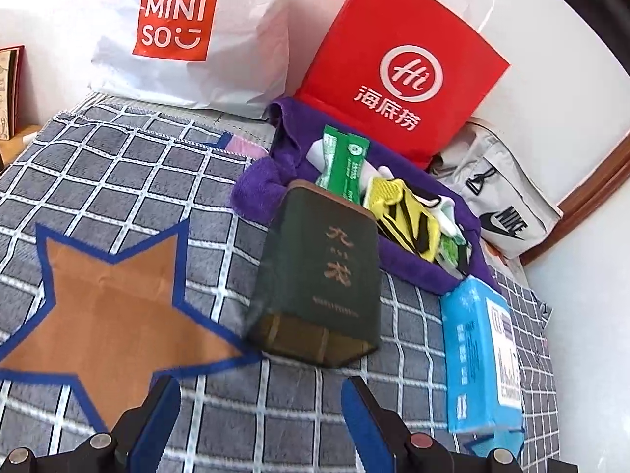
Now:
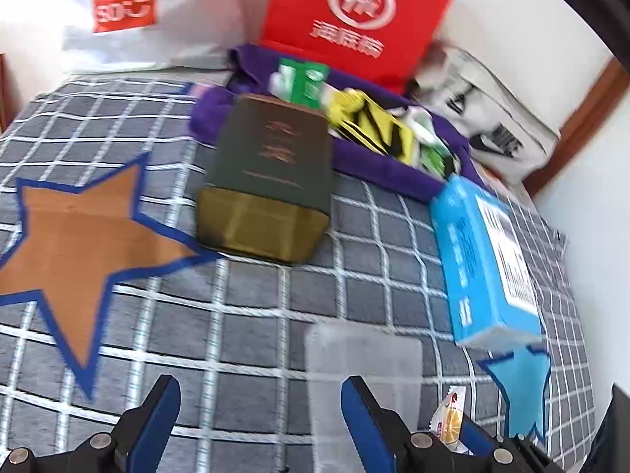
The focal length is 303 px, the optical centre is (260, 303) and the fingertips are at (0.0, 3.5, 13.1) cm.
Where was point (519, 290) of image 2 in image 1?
[509, 389]
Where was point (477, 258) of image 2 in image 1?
[479, 361]
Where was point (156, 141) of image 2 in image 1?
[195, 208]
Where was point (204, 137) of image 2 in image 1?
[247, 214]
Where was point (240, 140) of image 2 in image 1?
[300, 249]
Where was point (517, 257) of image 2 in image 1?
[512, 356]
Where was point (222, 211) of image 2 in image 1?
[271, 318]
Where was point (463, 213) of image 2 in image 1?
[473, 316]
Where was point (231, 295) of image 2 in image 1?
[272, 398]
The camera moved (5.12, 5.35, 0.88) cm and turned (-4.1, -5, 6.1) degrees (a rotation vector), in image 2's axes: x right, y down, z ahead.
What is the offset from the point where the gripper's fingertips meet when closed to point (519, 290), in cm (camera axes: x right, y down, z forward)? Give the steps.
In image 1: (509, 389)
Lens distortion: too large to triangulate
Depth ≈ 18.8 cm
Right of the camera ≈ 22.1 cm
Down from the camera ≈ -1.1 cm
Offset = (right, down, depth) − fingertips = (22.1, -1.1, 18.8) − (0.0, 3.5, 13.1) = (22.1, -4.6, 5.7) cm
Would the fingertips close on that exact spot? no
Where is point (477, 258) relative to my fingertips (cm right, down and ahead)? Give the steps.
In image 1: (479, 361)
Lens distortion: too large to triangulate
Depth ≈ 20.0 cm
Right of the camera ≈ 17.8 cm
Down from the camera ≈ -3.7 cm
Offset = (right, down, depth) − fingertips = (17.8, -3.7, 20.0) − (0.0, 3.5, 13.1) = (17.8, -7.2, 6.9) cm
Would the fingertips close on that exact spot? no
